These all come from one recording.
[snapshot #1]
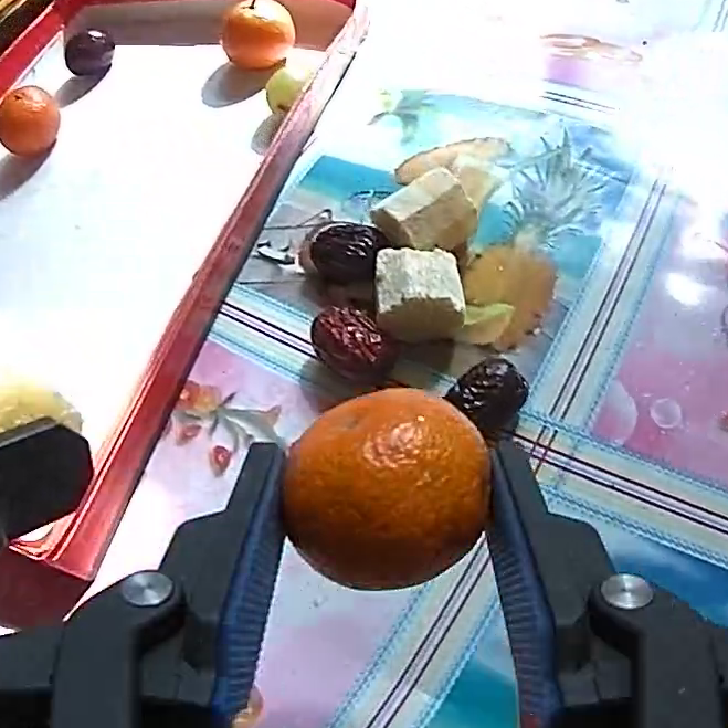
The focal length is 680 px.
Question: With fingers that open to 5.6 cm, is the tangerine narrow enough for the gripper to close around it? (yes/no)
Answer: Yes.

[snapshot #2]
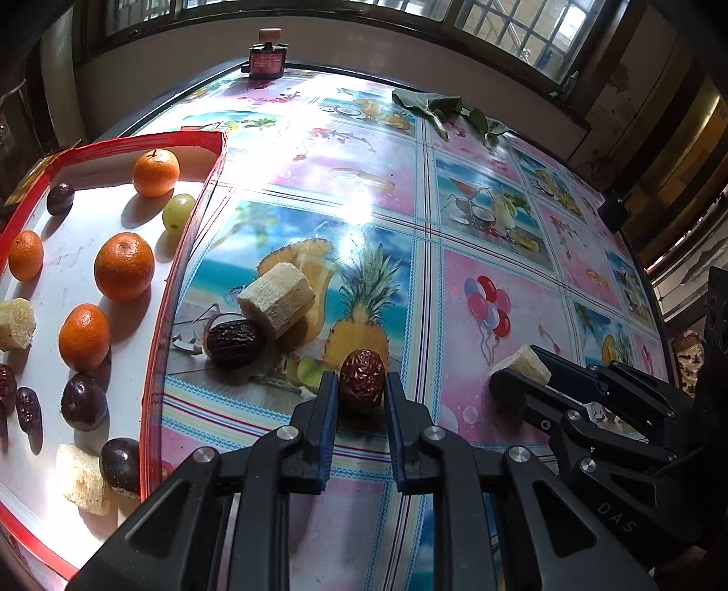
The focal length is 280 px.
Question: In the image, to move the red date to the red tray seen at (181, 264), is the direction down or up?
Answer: up

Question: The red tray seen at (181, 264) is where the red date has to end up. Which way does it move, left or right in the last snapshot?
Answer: left

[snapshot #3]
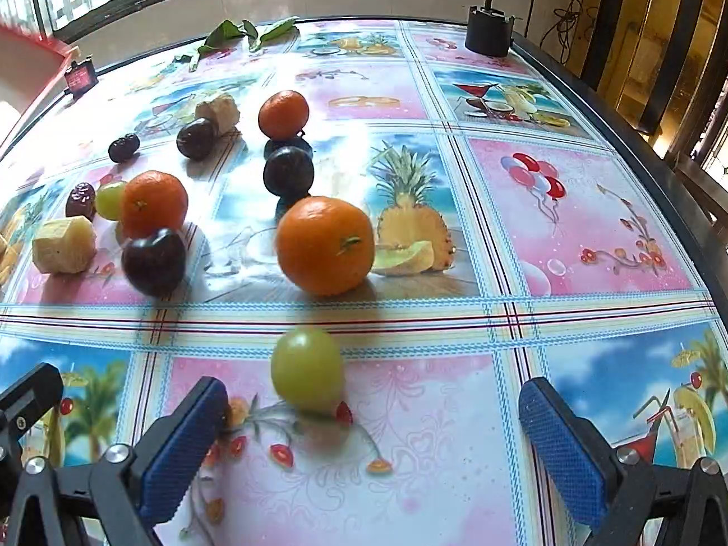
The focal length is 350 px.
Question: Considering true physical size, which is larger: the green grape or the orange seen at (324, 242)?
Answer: orange

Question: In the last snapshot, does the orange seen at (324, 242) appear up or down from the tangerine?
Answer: down

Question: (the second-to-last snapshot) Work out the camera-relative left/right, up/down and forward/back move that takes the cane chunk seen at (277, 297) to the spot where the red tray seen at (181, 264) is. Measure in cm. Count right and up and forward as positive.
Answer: -5.6, 1.8, 0.4

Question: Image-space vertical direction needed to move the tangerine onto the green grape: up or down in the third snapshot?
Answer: down

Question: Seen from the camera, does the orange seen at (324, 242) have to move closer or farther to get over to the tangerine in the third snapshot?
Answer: farther

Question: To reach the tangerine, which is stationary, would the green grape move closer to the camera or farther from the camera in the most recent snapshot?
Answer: farther

